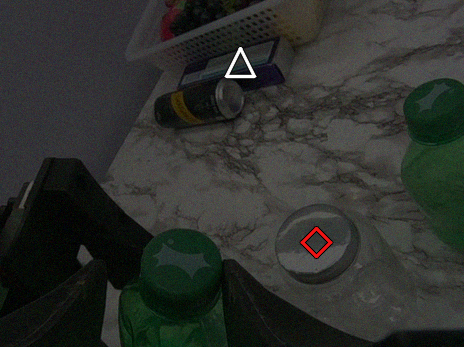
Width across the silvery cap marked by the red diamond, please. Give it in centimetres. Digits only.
5.2
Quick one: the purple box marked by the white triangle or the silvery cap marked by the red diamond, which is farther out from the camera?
purple box
